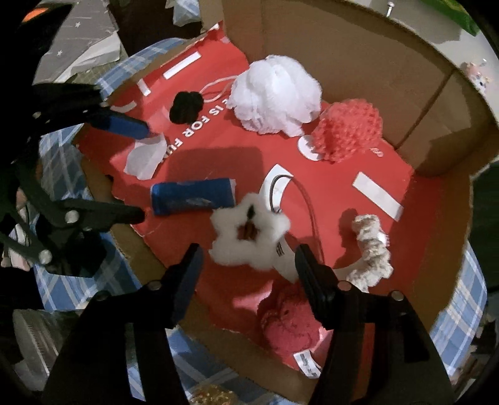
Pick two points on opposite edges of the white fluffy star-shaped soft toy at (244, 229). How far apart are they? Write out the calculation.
True span ≈ 5.5 cm
Endpoints: (213, 225), (283, 235)
Apparent span = √((283 - 213)² + (235 - 225)²) = 71 px
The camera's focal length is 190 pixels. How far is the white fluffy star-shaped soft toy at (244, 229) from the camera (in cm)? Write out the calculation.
Distance from the camera = focal length · true span / apparent span = 190 · 5.5 / 71 = 14.7 cm
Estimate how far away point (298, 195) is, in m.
0.17
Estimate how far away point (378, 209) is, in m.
0.16
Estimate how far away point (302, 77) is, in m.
0.14
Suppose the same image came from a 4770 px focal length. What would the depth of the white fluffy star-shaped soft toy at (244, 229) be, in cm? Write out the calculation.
Distance from the camera = focal length · true span / apparent span = 4770 · 5.5 / 71 = 369.5 cm
